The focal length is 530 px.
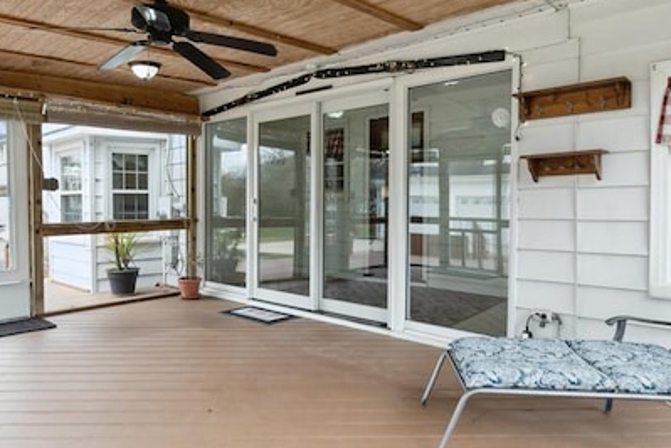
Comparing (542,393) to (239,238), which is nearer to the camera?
(542,393)

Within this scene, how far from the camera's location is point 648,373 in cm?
247

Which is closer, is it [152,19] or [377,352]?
[152,19]

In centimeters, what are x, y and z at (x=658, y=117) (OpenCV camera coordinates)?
(190, -63, 319)

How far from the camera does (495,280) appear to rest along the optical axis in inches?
159

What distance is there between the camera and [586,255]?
352cm

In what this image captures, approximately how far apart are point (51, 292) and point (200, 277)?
2064 millimetres

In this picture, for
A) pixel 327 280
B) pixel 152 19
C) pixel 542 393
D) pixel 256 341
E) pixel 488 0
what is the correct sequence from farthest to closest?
pixel 327 280
pixel 256 341
pixel 488 0
pixel 152 19
pixel 542 393

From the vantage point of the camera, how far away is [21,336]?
4.45 meters

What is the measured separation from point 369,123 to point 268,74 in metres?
1.41

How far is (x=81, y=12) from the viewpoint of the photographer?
11.6ft

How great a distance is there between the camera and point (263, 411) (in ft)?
9.64

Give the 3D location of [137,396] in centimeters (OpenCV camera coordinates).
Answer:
(-120, 104, 312)

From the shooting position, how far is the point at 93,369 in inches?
142

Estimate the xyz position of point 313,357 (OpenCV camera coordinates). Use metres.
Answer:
(-0.17, 1.00, 3.96)

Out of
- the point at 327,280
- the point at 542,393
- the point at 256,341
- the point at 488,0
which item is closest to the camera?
the point at 542,393

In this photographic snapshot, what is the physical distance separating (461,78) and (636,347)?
2.28 metres

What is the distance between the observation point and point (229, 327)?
4.83 m

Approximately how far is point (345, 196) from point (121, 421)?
296 cm

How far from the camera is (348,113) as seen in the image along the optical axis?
5006 millimetres

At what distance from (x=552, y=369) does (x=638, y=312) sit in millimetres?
1186

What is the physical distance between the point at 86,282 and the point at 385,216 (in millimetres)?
4435

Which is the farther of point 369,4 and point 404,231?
point 404,231
